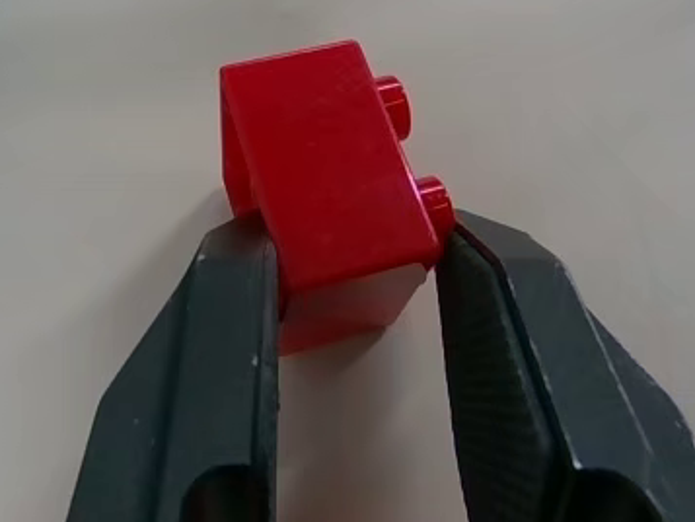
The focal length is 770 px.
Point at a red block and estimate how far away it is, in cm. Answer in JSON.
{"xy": [314, 127], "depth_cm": 9.4}
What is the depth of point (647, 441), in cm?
6.1
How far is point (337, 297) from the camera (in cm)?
9.0
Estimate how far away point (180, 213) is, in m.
0.12
